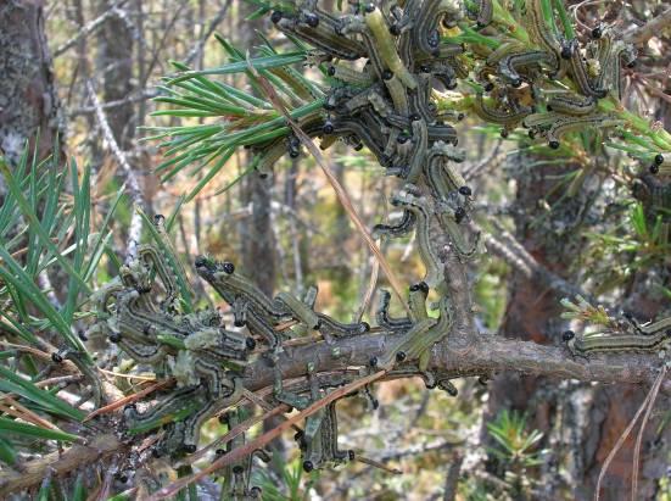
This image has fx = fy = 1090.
<question>Can u tell how long the caterpillar seen at (421, 230) is
Reply in plain English.</question>
<answer>0.9 in.</answer>
<question>How wide do my fingers need to spread to hold the caterpillar seen at (421, 230)? Reply in plain English.</question>
<answer>0.1 in, roughly.</answer>
<question>Distance of the caterpillar seen at (421, 230) from the lens? Reply in plain English.</question>
<answer>That's 9.5 in.</answer>
